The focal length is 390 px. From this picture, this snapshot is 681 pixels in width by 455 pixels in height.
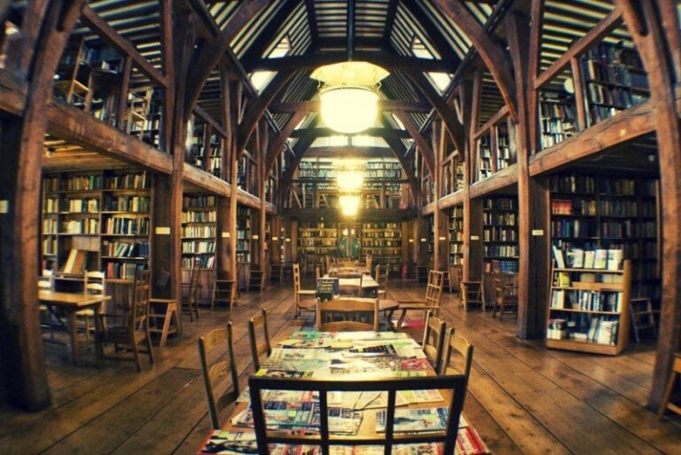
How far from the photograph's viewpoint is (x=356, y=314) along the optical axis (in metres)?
5.27

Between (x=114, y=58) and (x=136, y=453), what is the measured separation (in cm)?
687

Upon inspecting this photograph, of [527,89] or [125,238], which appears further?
[125,238]

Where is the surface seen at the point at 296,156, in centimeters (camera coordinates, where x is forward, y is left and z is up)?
(1419, 162, 261)

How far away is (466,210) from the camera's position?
25.3ft

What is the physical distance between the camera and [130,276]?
21.0 feet

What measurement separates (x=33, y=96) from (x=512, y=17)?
5448mm

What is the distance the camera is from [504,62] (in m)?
5.38

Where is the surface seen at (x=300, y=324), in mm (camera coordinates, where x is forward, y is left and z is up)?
(6031, 632, -1513)

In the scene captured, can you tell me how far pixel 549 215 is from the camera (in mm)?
5082

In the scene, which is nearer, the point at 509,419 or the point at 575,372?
the point at 509,419

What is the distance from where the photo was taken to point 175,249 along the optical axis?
520 centimetres

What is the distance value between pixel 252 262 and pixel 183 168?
5.38 m

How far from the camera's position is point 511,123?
631 cm

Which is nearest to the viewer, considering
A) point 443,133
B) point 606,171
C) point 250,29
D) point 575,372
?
point 575,372

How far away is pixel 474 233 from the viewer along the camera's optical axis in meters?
7.77

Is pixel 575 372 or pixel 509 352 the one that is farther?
pixel 509 352

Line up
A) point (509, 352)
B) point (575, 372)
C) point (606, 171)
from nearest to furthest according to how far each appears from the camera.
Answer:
point (575, 372), point (509, 352), point (606, 171)

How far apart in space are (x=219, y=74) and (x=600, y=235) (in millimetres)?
7175

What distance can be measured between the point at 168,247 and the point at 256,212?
5715 mm

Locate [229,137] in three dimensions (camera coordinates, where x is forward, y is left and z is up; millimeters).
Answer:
(7578, 2189, 1779)

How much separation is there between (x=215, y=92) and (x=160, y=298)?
5349 millimetres

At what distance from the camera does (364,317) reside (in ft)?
16.7
